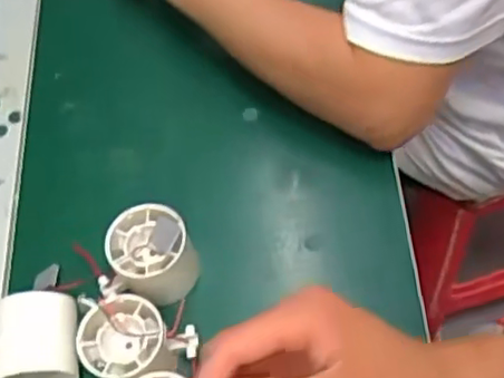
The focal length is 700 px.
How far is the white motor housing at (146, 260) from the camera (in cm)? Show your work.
Edges: (157, 203), (157, 305)
Physical span ≈ 7.2 cm
Span in the image = 305 - 203 = 102 px
Depth = focal length * physical span / span in the image = 700 * 7.2 / 102 = 49.4 cm
